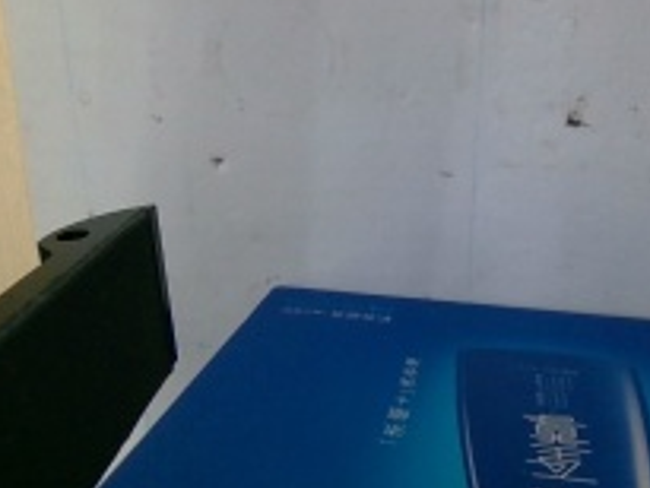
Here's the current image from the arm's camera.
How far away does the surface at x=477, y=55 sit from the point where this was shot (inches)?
I'd say 10.7 inches.
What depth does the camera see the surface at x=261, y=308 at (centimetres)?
Close to 30.3 centimetres.
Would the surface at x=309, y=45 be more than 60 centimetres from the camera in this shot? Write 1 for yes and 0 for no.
0
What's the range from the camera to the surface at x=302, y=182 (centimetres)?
I'd estimate 30.7 centimetres.
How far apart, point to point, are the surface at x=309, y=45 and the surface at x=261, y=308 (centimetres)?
Looks like 11.3 centimetres.
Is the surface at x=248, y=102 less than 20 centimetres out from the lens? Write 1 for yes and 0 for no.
0
